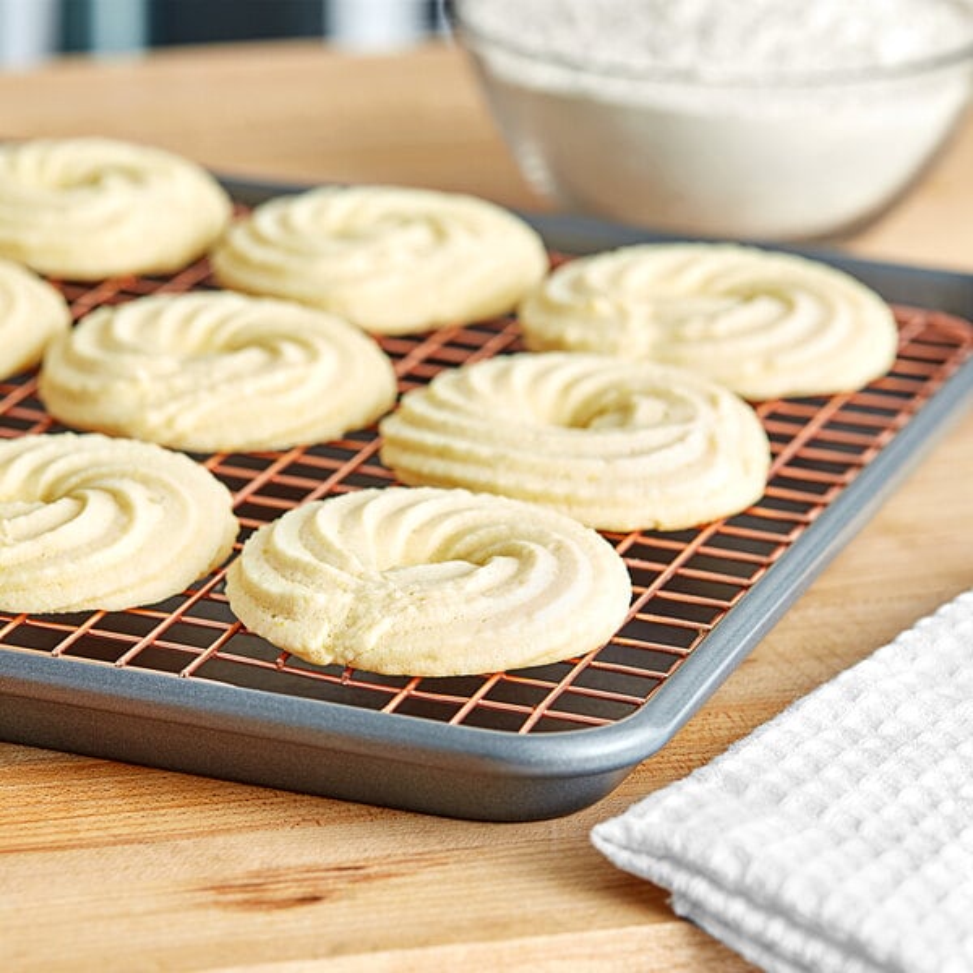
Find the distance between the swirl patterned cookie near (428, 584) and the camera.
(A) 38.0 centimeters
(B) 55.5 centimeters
B

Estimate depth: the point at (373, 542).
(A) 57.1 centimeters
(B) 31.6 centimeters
A

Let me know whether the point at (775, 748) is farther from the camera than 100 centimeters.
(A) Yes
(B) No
B

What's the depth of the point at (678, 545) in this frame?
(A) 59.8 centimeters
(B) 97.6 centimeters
A

